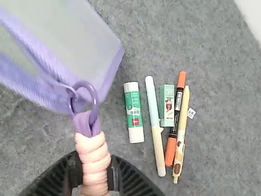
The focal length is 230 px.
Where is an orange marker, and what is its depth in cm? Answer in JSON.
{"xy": [175, 120], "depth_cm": 33.2}
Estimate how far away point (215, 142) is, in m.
0.362
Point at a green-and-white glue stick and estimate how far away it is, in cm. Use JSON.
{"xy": [133, 112], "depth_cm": 30.5}
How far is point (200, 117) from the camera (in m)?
0.356
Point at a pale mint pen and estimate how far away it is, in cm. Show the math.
Pixel: (154, 126)
Edges: (149, 76), (163, 176)
Apparent span = √((163 − 149)² + (176 − 76)²) = 101 px
True span ≈ 14.2 cm
Depth = focal length × true span / apparent span = 230 × 14.2 / 101 = 32.3 cm
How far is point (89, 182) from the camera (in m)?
0.113
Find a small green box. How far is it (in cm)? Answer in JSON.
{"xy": [166, 104], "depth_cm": 32.2}
